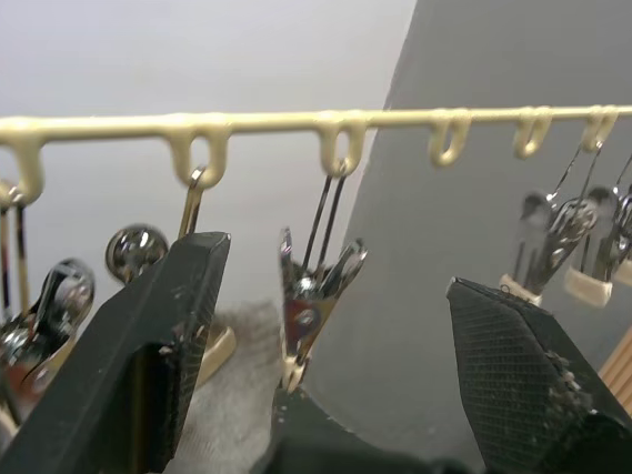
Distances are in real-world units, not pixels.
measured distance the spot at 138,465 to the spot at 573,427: 6.6cm.
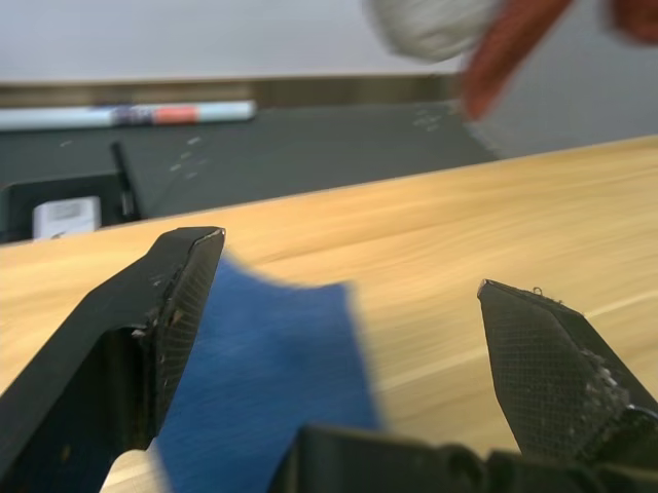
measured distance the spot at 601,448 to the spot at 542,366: 1.7cm.
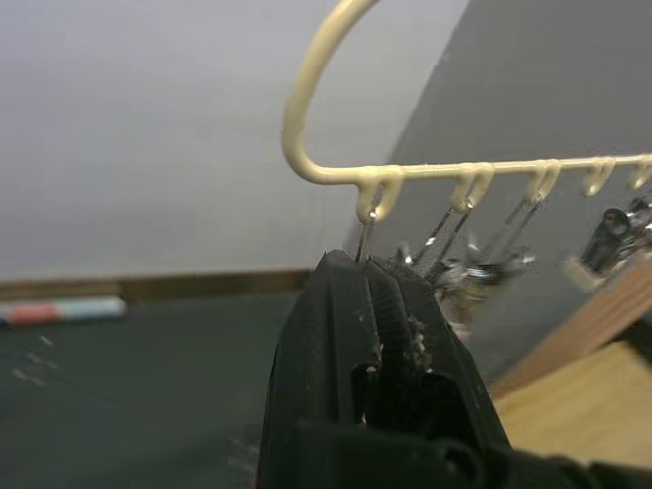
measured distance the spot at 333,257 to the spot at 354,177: 2.5cm.
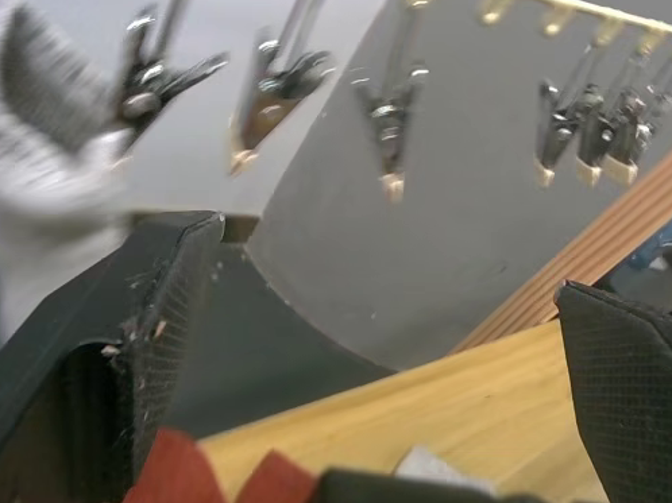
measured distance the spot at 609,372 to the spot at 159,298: 6.9cm.
